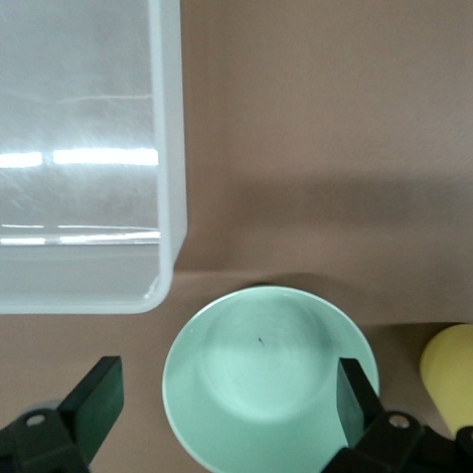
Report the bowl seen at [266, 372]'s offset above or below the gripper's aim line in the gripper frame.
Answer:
Down 3.8 cm.
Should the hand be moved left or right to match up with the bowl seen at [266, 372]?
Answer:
right
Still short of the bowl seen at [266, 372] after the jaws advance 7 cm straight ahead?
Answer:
Yes.
